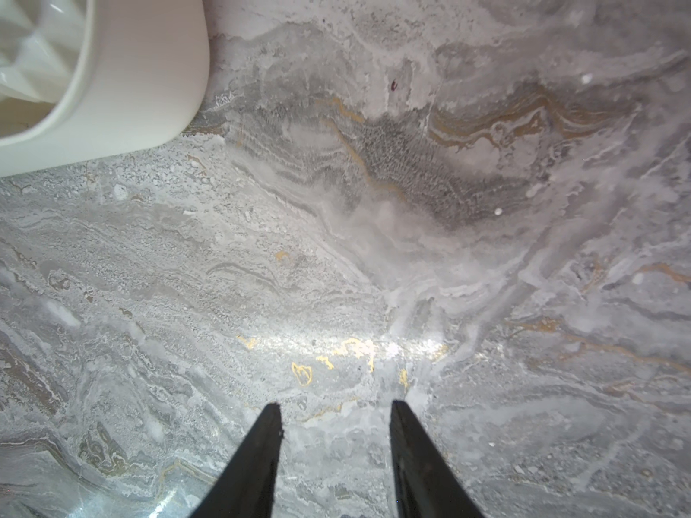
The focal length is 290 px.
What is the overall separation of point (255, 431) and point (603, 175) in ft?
0.578

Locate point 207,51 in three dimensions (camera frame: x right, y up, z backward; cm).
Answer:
(-7.2, 10.0, -14.6)

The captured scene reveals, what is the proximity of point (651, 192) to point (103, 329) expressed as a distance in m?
0.343

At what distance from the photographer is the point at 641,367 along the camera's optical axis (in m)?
0.155

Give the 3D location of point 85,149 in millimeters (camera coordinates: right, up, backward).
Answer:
(-127, 50, -135)

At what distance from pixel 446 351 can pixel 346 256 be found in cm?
7.7

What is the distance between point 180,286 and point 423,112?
0.182m

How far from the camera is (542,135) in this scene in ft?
0.463

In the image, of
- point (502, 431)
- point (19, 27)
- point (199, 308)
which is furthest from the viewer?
point (199, 308)

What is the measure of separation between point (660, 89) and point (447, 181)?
0.300ft

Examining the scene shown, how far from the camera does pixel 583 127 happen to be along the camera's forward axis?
0.138 metres

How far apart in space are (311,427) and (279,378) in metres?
0.039

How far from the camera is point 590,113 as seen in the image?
136 millimetres

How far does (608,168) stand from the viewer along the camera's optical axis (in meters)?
0.139

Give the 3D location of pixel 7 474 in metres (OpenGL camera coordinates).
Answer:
(-0.337, -0.200, -0.277)

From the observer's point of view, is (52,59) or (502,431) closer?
(52,59)

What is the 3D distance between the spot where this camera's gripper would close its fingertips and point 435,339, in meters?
0.093

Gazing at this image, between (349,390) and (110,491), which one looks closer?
(349,390)

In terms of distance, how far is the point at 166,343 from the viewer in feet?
0.680

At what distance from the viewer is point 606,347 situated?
156 mm

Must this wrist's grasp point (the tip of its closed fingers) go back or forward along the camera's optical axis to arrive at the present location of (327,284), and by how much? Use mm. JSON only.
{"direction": "forward", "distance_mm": 80}

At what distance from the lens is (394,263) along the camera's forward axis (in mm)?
166

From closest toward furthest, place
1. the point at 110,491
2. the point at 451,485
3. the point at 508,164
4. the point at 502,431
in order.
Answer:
the point at 451,485 → the point at 508,164 → the point at 502,431 → the point at 110,491

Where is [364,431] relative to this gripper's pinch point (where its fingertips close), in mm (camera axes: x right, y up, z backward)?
(16, -55, -96)

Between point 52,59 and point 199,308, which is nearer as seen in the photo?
point 52,59

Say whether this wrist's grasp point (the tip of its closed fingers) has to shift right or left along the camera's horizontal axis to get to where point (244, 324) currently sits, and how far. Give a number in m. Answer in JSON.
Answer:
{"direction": "left", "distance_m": 0.064}

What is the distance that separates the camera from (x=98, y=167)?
0.187 meters
